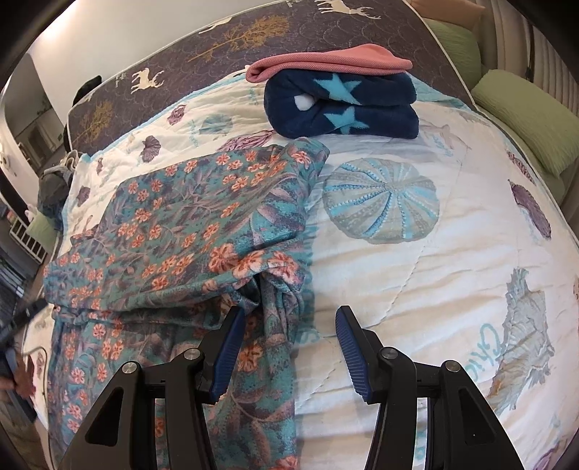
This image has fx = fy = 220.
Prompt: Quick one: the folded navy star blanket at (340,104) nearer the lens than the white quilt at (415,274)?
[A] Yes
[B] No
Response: B

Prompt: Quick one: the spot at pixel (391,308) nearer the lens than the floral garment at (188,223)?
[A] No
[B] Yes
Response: B

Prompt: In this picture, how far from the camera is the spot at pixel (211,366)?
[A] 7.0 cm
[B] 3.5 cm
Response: A

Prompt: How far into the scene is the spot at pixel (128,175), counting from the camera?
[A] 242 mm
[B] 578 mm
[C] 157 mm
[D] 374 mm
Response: B

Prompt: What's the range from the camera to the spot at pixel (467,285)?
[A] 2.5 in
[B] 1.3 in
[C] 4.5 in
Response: C

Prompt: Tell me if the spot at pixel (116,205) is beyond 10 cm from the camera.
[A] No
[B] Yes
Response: B

